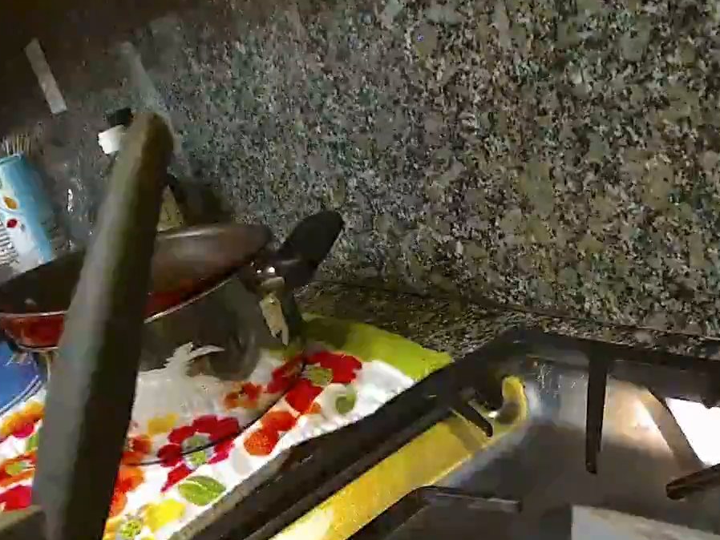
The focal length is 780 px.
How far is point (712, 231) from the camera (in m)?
0.404
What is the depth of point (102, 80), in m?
0.994
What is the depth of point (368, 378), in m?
0.530
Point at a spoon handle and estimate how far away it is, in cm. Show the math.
Location: (96, 411)
Opposite edges: (46, 395), (131, 409)
Size in pixels = sqrt((131 - 46)**2 + (409 - 395)**2) = 86 px
Physical size ~ 1.8 cm
Depth = focal length * physical size / size in pixels = 780 * 1.8 / 86 = 16.3 cm
